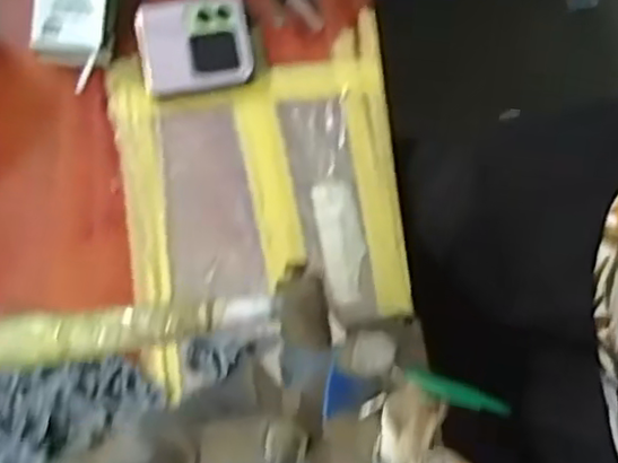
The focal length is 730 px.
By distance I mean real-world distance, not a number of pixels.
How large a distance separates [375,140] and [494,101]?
129.3 cm

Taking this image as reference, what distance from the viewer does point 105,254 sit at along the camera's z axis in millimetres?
620

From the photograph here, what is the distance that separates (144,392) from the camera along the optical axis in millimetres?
573

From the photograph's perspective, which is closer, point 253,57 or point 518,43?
point 253,57

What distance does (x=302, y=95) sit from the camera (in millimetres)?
628

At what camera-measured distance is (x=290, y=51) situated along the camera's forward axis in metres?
0.627

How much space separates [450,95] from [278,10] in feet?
4.006

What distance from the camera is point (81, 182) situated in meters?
0.628

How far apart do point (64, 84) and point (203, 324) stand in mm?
333

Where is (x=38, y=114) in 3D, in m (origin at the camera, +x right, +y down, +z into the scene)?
(-0.227, -0.099, 0.628)

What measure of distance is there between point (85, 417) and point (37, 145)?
0.748ft

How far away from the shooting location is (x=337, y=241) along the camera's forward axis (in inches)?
23.91

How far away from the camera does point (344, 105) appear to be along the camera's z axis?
0.620m

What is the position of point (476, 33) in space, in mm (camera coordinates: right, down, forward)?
(395, -468, 1693)

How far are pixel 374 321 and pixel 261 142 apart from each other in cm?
17.6

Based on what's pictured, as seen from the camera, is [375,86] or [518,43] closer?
[375,86]

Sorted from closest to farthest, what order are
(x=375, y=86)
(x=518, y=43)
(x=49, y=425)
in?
1. (x=49, y=425)
2. (x=375, y=86)
3. (x=518, y=43)

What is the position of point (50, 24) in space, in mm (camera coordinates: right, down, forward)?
(-211, -170, 606)

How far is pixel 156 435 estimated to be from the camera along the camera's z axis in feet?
1.172

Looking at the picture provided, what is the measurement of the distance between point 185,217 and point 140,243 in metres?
0.042

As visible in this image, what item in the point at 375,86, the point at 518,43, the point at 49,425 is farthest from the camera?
the point at 518,43

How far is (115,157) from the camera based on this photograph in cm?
63.5
